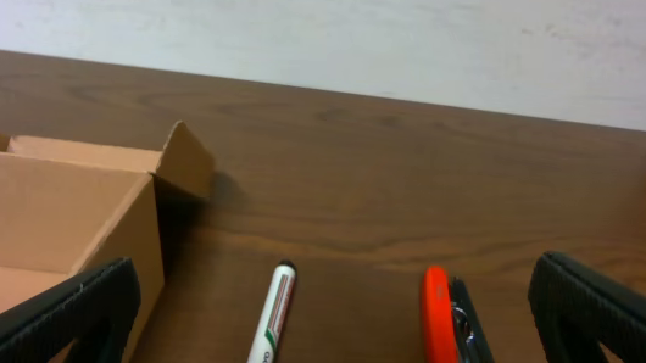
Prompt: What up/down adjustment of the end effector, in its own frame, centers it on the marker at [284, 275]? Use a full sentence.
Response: The up/down move of the end effector in its own frame that lines it up with the marker at [284, 275] is 0.140 m down.

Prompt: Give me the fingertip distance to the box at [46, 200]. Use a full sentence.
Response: Measured from the fingertips, the box at [46, 200] is 0.236 m away.

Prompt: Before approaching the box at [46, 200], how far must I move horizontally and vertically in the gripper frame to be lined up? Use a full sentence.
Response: To line the gripper up with the box at [46, 200] in its own frame, it should move 0.178 m left and 0.067 m down.

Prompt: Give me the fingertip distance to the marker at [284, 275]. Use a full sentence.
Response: Measured from the fingertips, the marker at [284, 275] is 0.209 m away.

